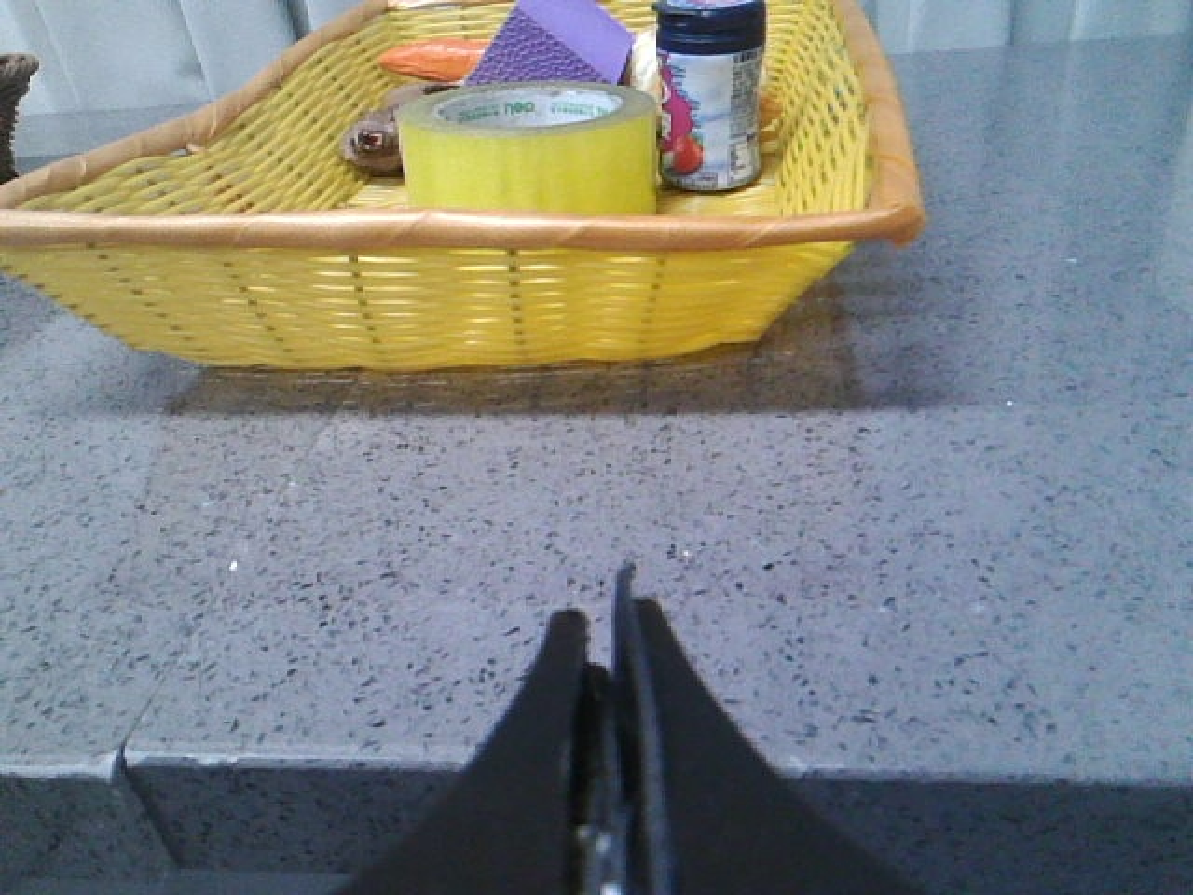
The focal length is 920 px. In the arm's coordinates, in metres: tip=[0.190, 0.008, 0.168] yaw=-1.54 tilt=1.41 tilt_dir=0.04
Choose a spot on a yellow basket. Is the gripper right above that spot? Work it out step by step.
Yellow basket: pixel (468, 280)
Spot straight below the gripper: below the image
Offset right in the image ≈ -0.040 m
Offset up in the image ≈ 0.169 m
Image right, in the arm's axes = (cos(yaw), sin(yaw)) = (cos(-1.54), sin(-1.54)) = (0.031, -1.000)
Image up, in the arm's axes = (-sin(yaw), cos(yaw)) = (1.000, 0.031)
Move = offset right × image right + offset up × image up = -0.040 × (0.031, -1.000) + 0.169 × (1.000, 0.031) = (0.168, 0.045) m
Target = tip + move = (0.190, 0.008) + (0.168, 0.045) = (0.358, 0.053) m
Distance to move = √(0.168² + 0.045²) = 0.174 m
Lined up (within 0.02 m)? 0.174 ≥ 0.02, so no
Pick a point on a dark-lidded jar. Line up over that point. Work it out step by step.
Dark-lidded jar: pixel (709, 90)
Spot straight below the gripper: below the image
Offset right in the image ≈ 0.049 m
Offset up in the image ≈ 0.340 m
Image right, in the arm's axes = (cos(yaw), sin(yaw)) = (cos(-1.54), sin(-1.54)) = (0.031, -1.000)
Image up, in the arm's axes = (-sin(yaw), cos(yaw)) = (1.000, 0.031)
Move = offset right × image right + offset up × image up = 0.049 × (0.031, -1.000) + 0.340 × (1.000, 0.031) = (0.342, -0.038) m
Target = tip + move = (0.190, 0.008) + (0.342, -0.038) = (0.532, -0.030) m
Distance to move = √(0.342² + (-0.038)²) = 0.344 m
Already lined up (within 0.02 m)? 0.344 ≥ 0.02, so no
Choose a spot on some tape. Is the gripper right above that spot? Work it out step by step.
Tape: pixel (532, 148)
Spot straight below the gripper: below the image
Offset right in the image ≈ -0.025 m
Offset up in the image ≈ 0.273 m
Image right, in the arm's axes = (cos(yaw), sin(yaw)) = (cos(-1.54), sin(-1.54)) = (0.031, -1.000)
Image up, in the arm's axes = (-sin(yaw), cos(yaw)) = (1.000, 0.031)
Move = offset right × image right + offset up × image up = -0.025 × (0.031, -1.000) + 0.273 × (1.000, 0.031) = (0.272, 0.033) m
Target = tip + move = (0.190, 0.008) + (0.272, 0.033) = (0.462, 0.041) m
Distance to move = √(0.272² + 0.033²) = 0.274 m
Lined up (within 0.02 m)? 0.274 ≥ 0.02, so no
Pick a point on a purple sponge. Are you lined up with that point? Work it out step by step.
Purple sponge: pixel (550, 38)
Spot straight below the gripper: below the image
Offset right in the image ≈ -0.019 m
Offset up in the image ≈ 0.385 m
Image right, in the arm's axes = (cos(yaw), sin(yaw)) = (cos(-1.54), sin(-1.54)) = (0.031, -1.000)
Image up, in the arm's axes = (-sin(yaw), cos(yaw)) = (1.000, 0.031)
Move = offset right × image right + offset up × image up = -0.019 × (0.031, -1.000) + 0.385 × (1.000, 0.031) = (0.384, 0.031) m
Target = tip + move = (0.190, 0.008) + (0.384, 0.031) = (0.574, 0.039) m
Distance to move = √(0.384² + 0.031²) = 0.385 m
Lined up (within 0.02 m)? 0.385 ≥ 0.02, so no
